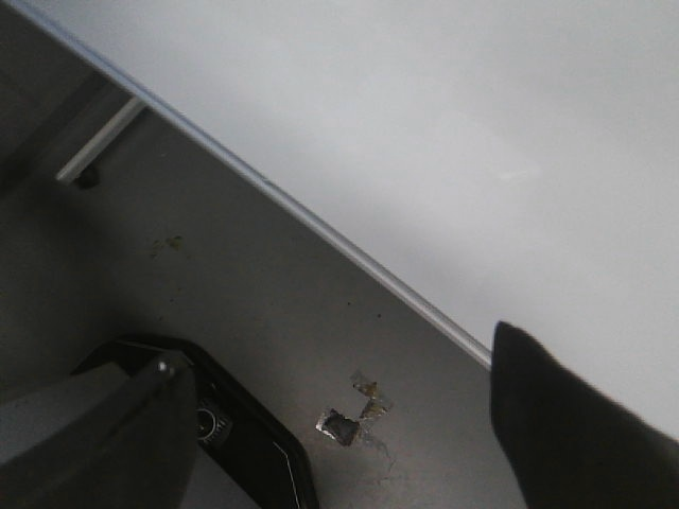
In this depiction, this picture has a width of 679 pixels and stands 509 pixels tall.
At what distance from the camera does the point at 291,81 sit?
0.380 meters

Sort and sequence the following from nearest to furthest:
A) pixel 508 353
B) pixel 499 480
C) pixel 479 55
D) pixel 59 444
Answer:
pixel 59 444 < pixel 508 353 < pixel 479 55 < pixel 499 480

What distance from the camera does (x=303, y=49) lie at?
35.8 centimetres

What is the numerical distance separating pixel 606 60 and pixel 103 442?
0.883 feet

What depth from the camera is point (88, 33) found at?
0.493 metres

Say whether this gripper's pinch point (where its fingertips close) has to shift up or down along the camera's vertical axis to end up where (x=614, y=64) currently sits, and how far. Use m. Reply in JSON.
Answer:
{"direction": "up", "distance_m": 0.118}

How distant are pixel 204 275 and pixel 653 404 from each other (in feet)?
3.094

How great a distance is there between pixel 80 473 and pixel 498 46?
0.279 metres

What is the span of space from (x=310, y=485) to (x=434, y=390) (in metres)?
0.297

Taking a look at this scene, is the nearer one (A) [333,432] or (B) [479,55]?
(B) [479,55]

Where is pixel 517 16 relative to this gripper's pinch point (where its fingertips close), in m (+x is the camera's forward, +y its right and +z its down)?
(0.152, 0.089, -0.147)

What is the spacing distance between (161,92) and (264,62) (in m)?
0.146

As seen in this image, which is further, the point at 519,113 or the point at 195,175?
the point at 195,175

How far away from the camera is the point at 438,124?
1.071 ft

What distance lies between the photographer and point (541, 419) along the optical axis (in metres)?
0.091

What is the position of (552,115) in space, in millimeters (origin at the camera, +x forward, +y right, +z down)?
(283, 116, -69)

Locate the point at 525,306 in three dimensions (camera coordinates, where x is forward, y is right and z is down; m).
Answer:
(0.362, 0.131, 0.045)

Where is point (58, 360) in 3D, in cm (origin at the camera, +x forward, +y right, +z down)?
(110.6, -58.2, 24.7)

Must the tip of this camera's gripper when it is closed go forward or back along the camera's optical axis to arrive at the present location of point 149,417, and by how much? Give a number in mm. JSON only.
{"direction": "back", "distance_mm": 27}

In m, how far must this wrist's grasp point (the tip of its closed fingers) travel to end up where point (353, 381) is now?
0.975

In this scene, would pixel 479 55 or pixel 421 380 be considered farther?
pixel 421 380

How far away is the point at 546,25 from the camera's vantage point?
0.262 metres

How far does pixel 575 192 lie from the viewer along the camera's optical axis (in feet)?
0.979

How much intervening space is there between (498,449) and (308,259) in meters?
0.532

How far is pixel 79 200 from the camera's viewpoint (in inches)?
47.29

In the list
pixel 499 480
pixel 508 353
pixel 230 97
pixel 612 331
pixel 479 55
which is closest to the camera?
pixel 508 353

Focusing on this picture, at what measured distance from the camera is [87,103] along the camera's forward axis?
125.6 centimetres
